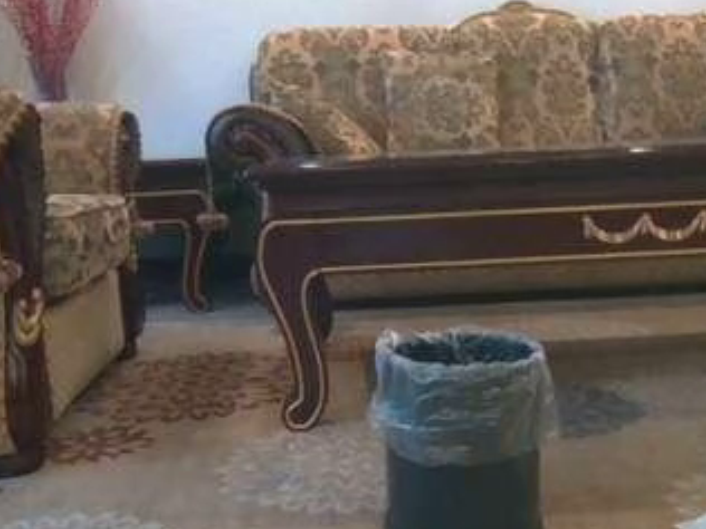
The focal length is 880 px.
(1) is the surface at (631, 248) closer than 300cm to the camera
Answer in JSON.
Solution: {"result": true}
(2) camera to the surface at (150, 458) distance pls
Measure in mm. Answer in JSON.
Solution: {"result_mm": 1593}
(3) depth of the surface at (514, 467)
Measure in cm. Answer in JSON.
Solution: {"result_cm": 115.2}
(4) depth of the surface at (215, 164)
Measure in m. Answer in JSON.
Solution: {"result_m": 2.818}
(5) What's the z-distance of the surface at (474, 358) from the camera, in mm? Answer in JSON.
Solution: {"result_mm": 1319}
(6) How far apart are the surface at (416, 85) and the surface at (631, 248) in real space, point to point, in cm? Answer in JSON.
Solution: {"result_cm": 178.0}
